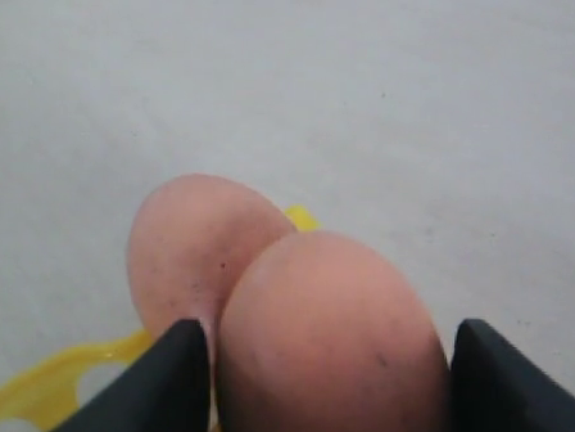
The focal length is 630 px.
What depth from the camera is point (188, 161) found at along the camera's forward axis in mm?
294

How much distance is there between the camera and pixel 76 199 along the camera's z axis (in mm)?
288

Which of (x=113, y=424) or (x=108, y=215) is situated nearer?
(x=113, y=424)

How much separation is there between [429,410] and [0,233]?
23.2 centimetres

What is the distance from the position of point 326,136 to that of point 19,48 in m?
0.261

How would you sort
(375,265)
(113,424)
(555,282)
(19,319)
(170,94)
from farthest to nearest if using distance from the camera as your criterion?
1. (170,94)
2. (19,319)
3. (555,282)
4. (375,265)
5. (113,424)

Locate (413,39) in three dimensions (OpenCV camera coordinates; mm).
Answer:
(70, -97, 343)

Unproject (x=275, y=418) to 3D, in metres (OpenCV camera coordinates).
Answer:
(-0.002, 0.030, 0.095)

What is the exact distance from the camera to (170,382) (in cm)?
9.5

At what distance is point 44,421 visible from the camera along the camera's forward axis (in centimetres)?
19.8

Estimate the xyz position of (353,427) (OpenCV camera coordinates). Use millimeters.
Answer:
(10, 30, 92)

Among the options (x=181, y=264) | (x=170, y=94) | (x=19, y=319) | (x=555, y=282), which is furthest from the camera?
(x=170, y=94)

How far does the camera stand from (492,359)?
101 millimetres

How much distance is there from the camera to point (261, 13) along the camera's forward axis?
0.409 m

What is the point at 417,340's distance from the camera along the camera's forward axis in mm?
101

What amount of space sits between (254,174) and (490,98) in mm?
113

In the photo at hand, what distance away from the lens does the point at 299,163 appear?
0.274 m

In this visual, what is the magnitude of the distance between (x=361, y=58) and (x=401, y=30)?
0.036 meters

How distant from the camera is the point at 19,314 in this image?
23.8cm

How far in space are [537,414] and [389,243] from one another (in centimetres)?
14.2

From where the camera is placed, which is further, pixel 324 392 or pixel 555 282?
pixel 555 282

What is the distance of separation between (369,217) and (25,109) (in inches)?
8.91

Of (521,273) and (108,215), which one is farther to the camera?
(108,215)
